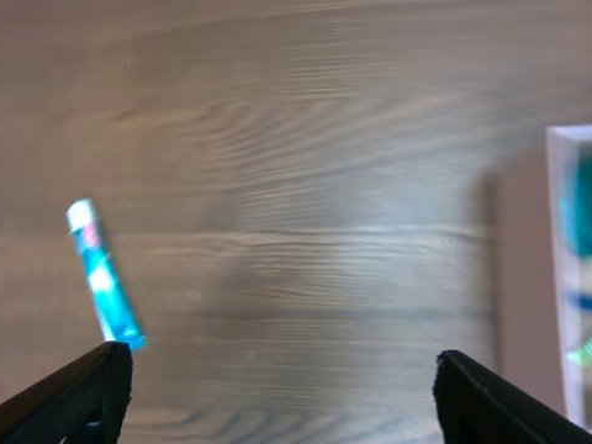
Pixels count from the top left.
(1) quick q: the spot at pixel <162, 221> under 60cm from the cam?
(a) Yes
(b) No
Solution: a
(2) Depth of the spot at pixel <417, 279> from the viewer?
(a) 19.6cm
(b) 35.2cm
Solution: b
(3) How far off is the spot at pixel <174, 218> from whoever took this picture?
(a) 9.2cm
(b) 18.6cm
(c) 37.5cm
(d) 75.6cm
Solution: c
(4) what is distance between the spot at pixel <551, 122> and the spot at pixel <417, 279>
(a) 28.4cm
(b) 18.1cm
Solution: b
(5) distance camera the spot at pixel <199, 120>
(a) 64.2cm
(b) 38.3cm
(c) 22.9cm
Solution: b
